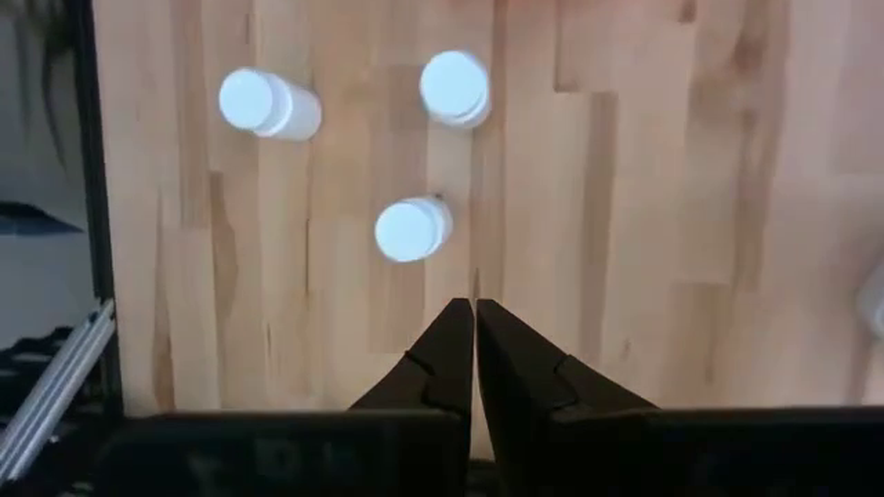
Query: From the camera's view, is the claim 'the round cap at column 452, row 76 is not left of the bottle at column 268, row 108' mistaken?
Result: No
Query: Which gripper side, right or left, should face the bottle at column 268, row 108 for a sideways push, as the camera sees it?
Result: Left
